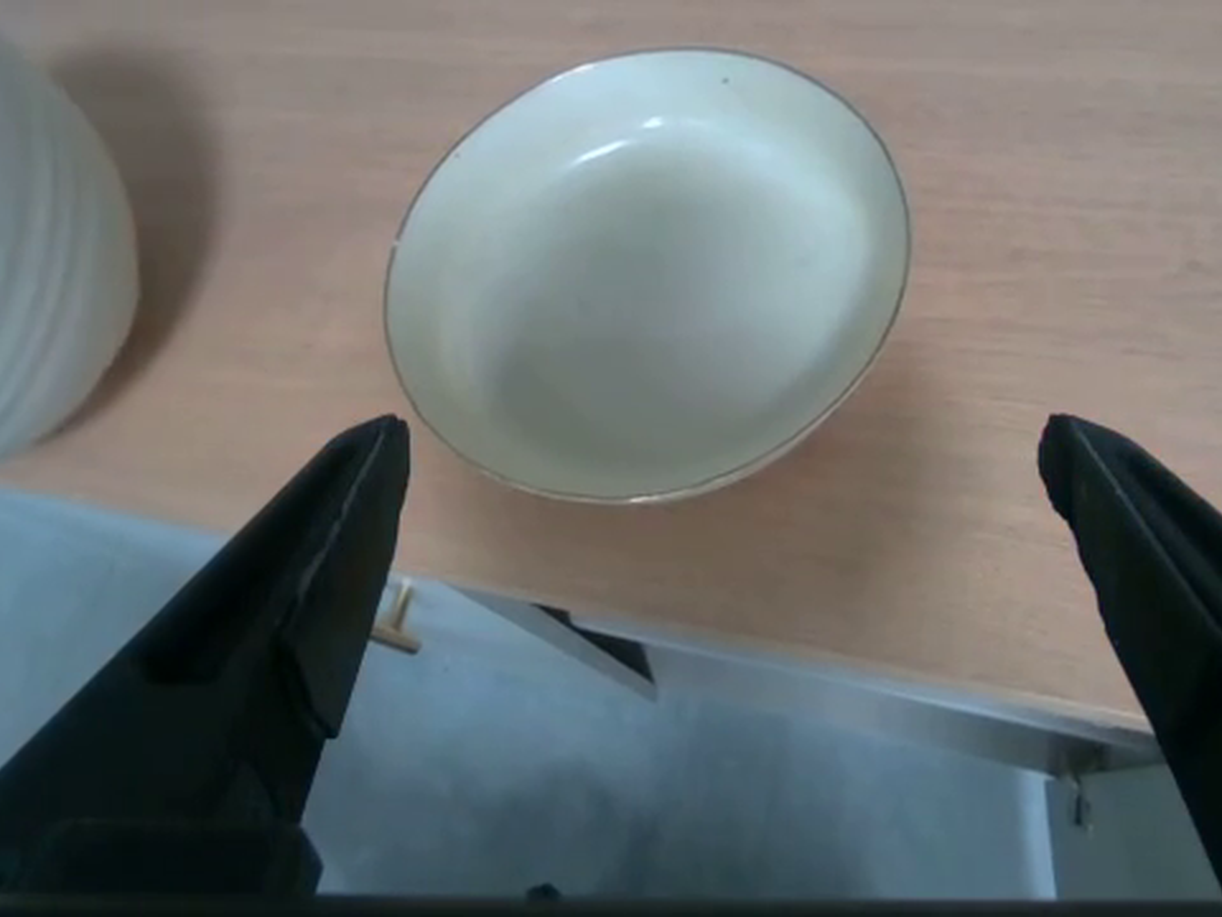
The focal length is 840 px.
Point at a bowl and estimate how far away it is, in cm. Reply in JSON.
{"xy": [653, 255], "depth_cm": 22.8}
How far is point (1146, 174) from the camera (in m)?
0.217
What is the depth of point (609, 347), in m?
0.217
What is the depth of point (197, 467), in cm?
22.0
